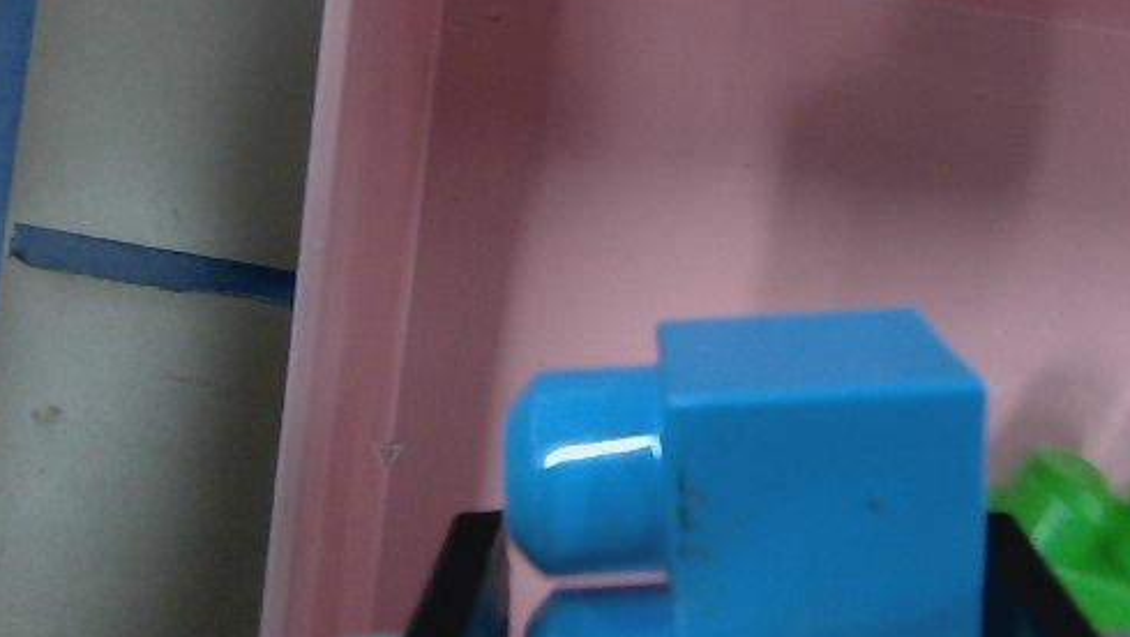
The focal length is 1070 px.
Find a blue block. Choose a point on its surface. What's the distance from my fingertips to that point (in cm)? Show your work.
Where the fingertips would meet: at (746, 550), depth: about 16.0 cm
Blue block: at (792, 465), depth: about 14.2 cm
Forward = object depth - fingertip depth = 14.2 - 16.0 = -1.8 cm
Right of the fingertips: about 0.5 cm
Down from the fingertips: about -1.8 cm
Total distance = sqrt(forward^2 + right^2 + down^2) = sqrt((-1.8)^2 + 0.5^2 + (-1.8)^2) = 2.6 cm
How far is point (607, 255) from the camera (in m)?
0.287
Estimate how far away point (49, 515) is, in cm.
28.1
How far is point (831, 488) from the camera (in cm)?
14.1
